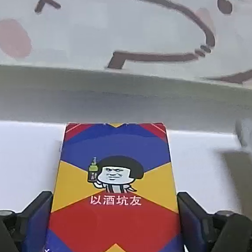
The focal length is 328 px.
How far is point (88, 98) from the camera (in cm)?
20.4
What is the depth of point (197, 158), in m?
0.230
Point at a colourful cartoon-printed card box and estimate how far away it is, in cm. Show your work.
Position in the image: (113, 192)
Endpoints: (52, 199), (176, 198)
Apparent span = √((176 − 52)² + (199 − 198)²) = 124 px
True span ≈ 5.4 cm
Distance from the camera = focal length × true span / apparent span = 328 × 5.4 / 124 = 14.3 cm
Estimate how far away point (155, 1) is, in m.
0.339
